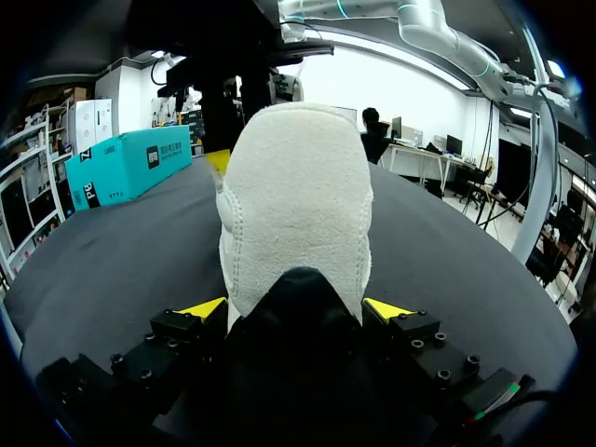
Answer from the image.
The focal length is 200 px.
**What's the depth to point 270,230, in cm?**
7.8 cm.

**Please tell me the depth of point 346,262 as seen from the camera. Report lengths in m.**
0.080 m.

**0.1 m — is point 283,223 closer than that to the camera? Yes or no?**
Yes.

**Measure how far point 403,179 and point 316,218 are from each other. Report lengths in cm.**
50.2 cm.

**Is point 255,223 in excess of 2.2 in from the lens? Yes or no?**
Yes.

